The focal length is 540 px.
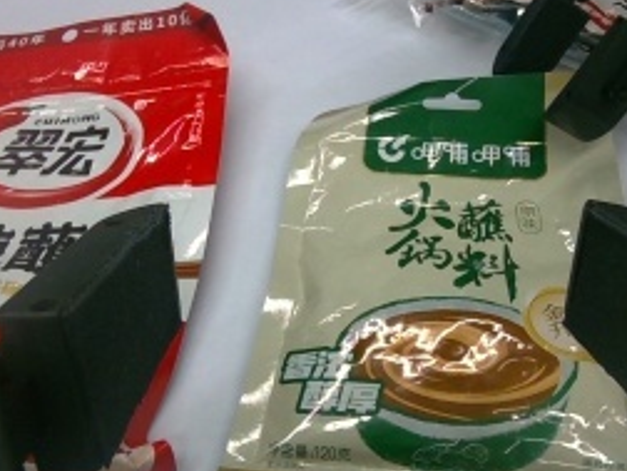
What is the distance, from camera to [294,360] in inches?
6.68

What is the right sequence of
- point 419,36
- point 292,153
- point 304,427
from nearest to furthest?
point 304,427
point 292,153
point 419,36

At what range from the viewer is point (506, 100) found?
0.739 feet

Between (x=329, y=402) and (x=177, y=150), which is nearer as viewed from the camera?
(x=329, y=402)

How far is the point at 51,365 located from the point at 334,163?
166 millimetres

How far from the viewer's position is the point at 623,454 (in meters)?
0.138

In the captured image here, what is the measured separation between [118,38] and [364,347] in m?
0.192

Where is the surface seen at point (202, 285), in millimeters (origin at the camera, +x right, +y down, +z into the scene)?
(-40, 18, 200)

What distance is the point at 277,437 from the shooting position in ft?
0.506

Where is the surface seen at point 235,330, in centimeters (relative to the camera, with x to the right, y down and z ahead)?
(-2.7, 3.3, 18.7)

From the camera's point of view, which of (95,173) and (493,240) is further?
(95,173)

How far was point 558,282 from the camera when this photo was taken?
17.7 cm

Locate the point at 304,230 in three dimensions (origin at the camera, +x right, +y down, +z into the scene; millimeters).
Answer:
(-3, -2, 211)

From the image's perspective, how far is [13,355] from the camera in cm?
7.2

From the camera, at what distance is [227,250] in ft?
0.686

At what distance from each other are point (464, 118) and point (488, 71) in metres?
0.059

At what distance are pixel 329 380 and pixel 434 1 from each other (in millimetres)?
221

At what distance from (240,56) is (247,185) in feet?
0.314

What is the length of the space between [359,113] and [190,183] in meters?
0.079

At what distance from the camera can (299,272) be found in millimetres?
198

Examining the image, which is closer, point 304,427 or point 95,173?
point 304,427

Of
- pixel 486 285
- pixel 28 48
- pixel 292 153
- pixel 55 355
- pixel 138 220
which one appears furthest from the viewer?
pixel 28 48

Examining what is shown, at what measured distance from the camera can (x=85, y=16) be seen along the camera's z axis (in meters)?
0.324
